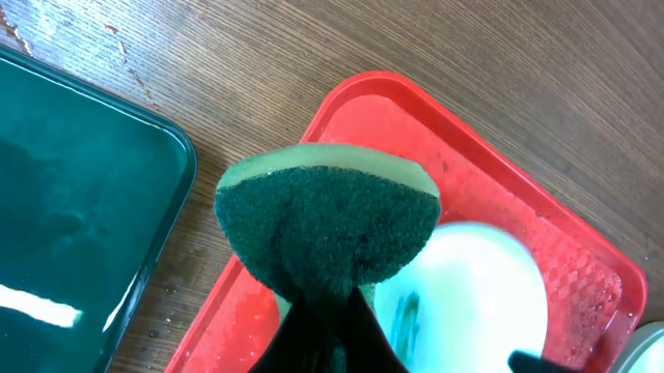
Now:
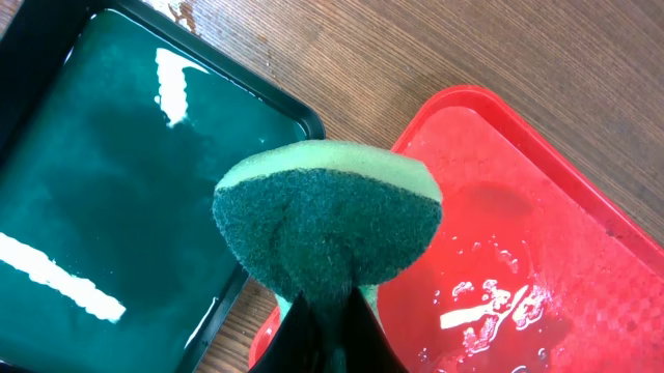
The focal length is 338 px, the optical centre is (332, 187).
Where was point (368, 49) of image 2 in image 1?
[254, 33]
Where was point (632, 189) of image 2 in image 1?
[558, 166]
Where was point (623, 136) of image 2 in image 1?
[548, 111]
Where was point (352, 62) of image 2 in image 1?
[235, 51]
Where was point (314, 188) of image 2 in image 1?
moved
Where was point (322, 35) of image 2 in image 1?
[191, 19]
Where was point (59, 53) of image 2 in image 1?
out of view
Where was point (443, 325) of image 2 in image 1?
hidden
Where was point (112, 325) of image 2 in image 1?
out of view
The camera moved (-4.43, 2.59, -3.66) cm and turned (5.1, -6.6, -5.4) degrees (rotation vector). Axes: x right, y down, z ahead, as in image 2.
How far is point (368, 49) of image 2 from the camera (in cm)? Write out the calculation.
In image 1: (254, 33)
Lens distortion: small
Corrected for the turn = (254, 33) rotated by (-5.1, 6.6, 5.4) degrees = (309, 66)
Shift in x = 309 - 368 = -59 px
Pixels from centre = 309 - 332 = -23 px
Depth = (focal length × move right - pixels from centre × move ahead) / shift = (338 × (-4.43) - (-23) × (-3.66)) / (-59) = (-1497.34 - 84.18) / (-59) = -1581.52 / (-59) = 26.8 cm
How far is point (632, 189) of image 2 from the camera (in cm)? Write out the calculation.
In image 1: (558, 166)
Lens distortion: small
Corrected for the turn = (558, 166) rotated by (-5.1, 6.6, 5.4) degrees = (619, 221)
Shift in y = 221 - 189 = 32 px
Pixels from centre = 221 - 187 = 34 px
Depth = (focal length × move down - pixels from centre × move ahead) / shift = (338 × 2.59 - 34 × (-3.66)) / 32 = (875.42 - (-124.44)) / 32 = 999.86 / 32 = 31.2 cm
